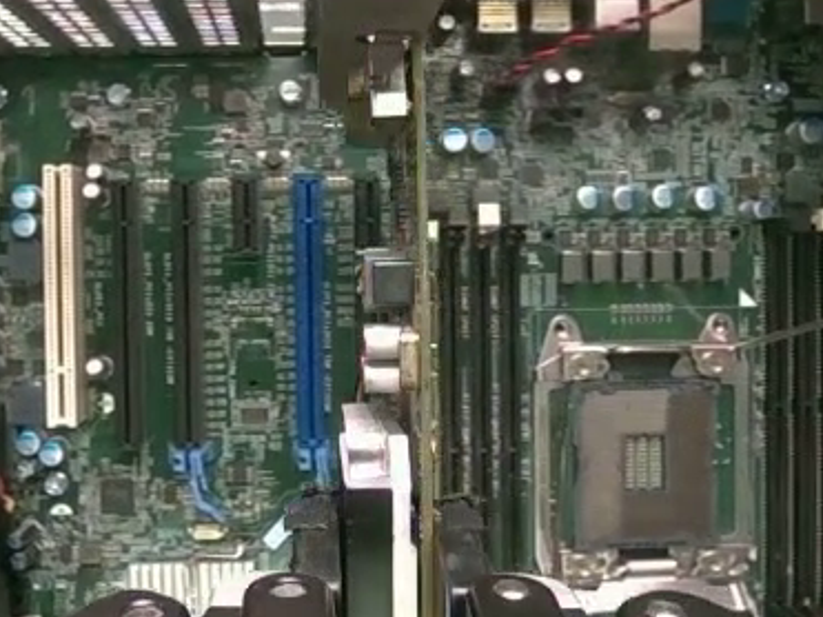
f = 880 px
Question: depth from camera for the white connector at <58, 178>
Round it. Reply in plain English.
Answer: The range from the camera to the white connector at <58, 178> is 28 cm.

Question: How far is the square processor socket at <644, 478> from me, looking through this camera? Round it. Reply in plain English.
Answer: The camera is separated from the square processor socket at <644, 478> by 30 cm.

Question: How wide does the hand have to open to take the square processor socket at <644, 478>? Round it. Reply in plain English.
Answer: The span of the square processor socket at <644, 478> from edge to edge is 5 cm.

